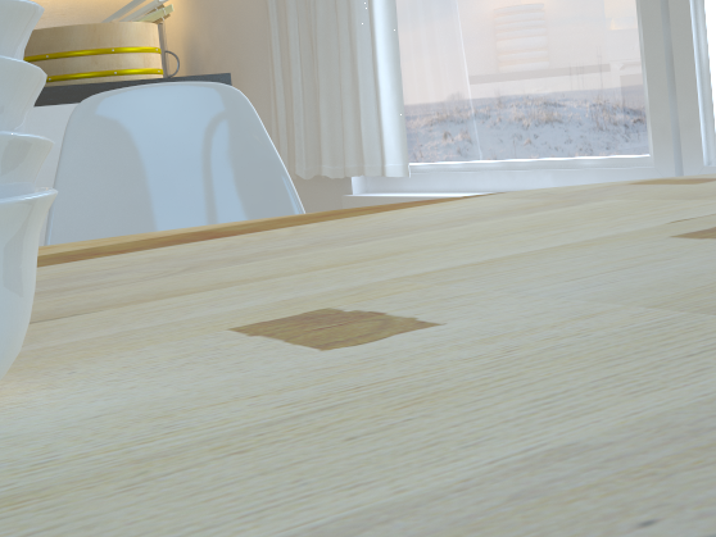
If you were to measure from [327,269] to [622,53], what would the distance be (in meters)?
2.50

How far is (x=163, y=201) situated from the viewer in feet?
5.28

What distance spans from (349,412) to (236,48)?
4.28 m

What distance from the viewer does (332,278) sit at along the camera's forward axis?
703mm

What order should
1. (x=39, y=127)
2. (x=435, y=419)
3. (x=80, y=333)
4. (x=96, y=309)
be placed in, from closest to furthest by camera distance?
(x=435, y=419)
(x=80, y=333)
(x=96, y=309)
(x=39, y=127)

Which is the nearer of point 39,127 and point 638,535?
point 638,535

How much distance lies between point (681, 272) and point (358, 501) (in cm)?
36

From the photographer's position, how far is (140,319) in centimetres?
62

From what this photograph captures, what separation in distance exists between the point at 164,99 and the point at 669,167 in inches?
67.8

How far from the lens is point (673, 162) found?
295cm

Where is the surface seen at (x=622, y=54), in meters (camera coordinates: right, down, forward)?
(0.71, -0.57, 3.06)

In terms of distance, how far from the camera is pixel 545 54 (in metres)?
3.29

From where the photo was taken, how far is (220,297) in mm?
667

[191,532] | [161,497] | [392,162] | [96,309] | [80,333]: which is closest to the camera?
[191,532]

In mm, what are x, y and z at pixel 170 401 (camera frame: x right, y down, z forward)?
(-70, 49, 423)

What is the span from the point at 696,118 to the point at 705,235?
2.25m

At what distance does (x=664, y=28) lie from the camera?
291cm

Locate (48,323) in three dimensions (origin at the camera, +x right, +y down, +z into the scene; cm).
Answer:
(-17, 3, 63)

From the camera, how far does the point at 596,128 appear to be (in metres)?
3.19

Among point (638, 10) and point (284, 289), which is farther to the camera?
point (638, 10)

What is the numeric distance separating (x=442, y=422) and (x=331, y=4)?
3.54 m

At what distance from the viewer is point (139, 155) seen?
5.27 feet

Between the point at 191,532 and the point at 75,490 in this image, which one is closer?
the point at 191,532
